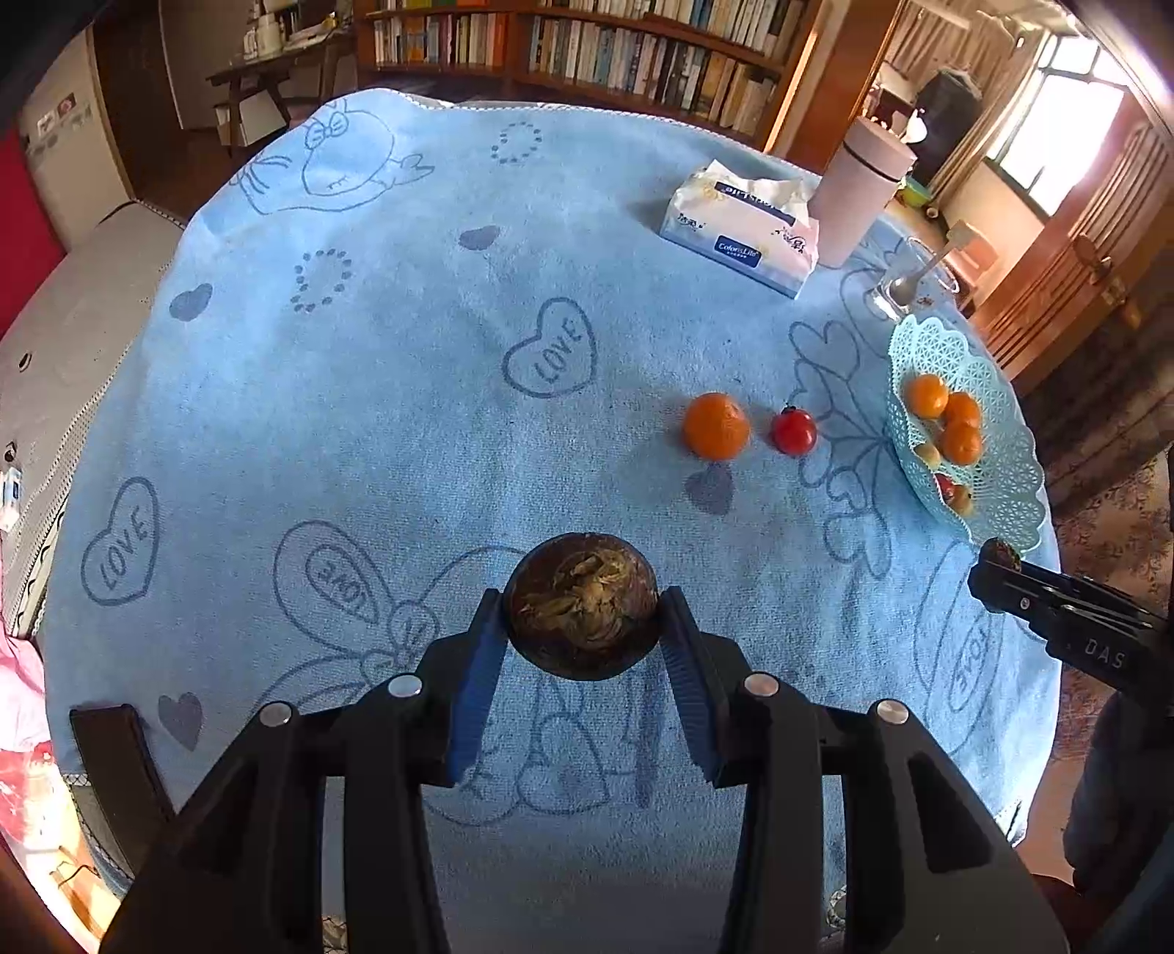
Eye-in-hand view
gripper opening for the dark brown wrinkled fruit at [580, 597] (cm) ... 3.8
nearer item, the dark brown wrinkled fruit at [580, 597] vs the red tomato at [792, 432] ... dark brown wrinkled fruit
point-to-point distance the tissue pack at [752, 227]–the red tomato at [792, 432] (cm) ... 17.5
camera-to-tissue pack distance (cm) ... 29.6
